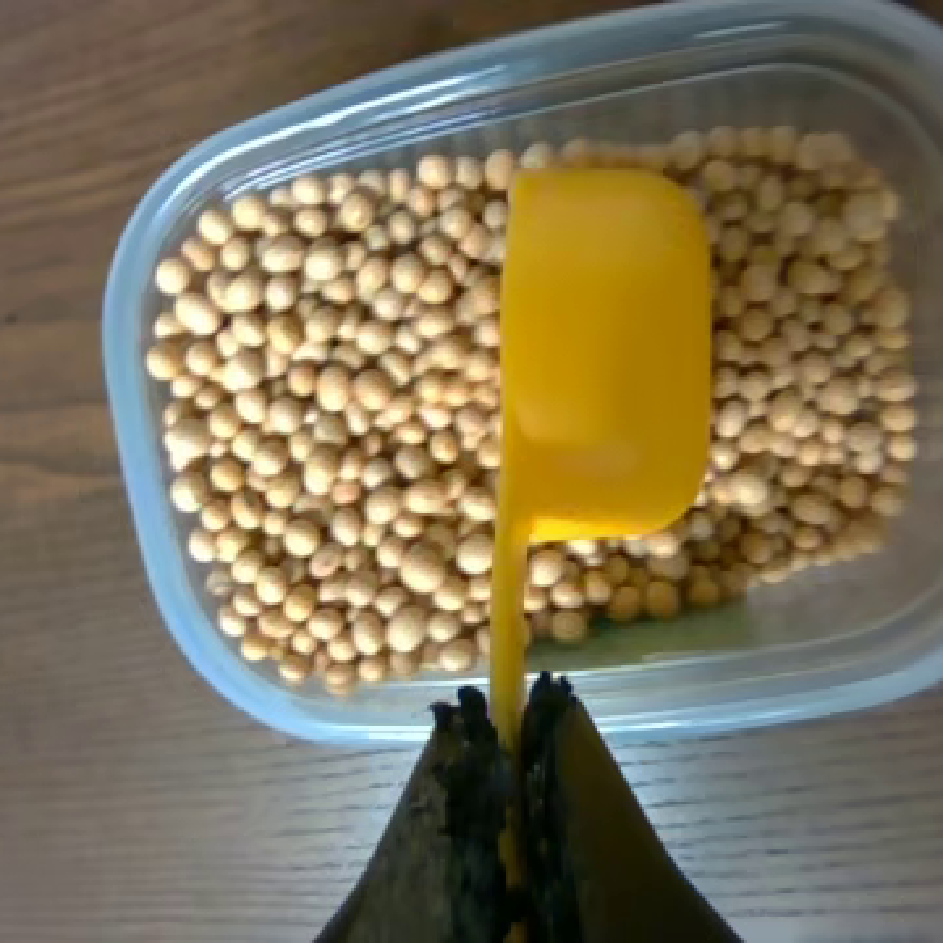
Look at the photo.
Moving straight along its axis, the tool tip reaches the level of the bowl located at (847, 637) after 1.9 inches.
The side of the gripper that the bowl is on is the right.
